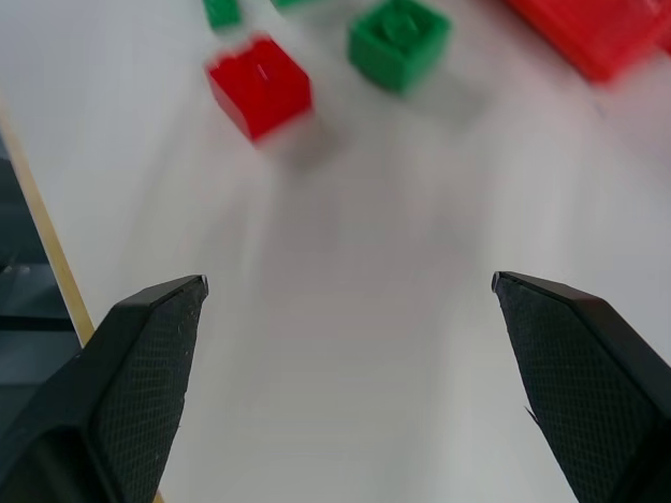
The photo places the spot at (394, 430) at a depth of 15 centimeters.
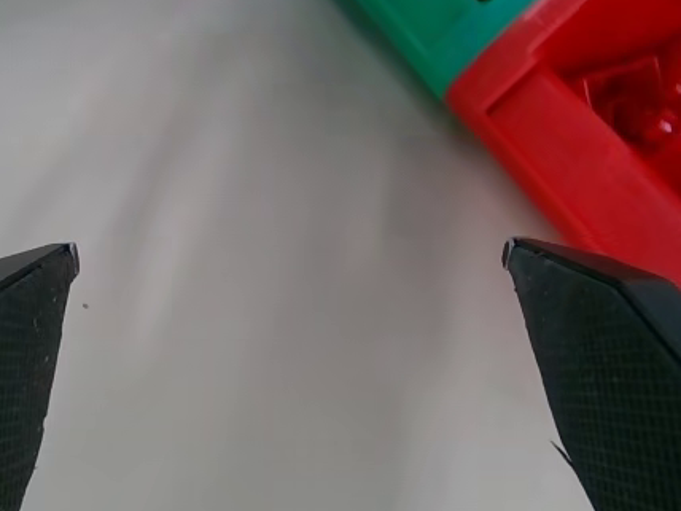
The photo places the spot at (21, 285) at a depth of 8 centimeters.
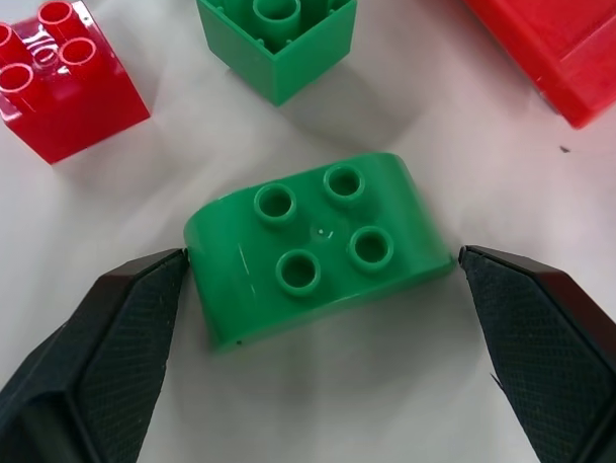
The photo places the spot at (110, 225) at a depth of 11 centimeters.
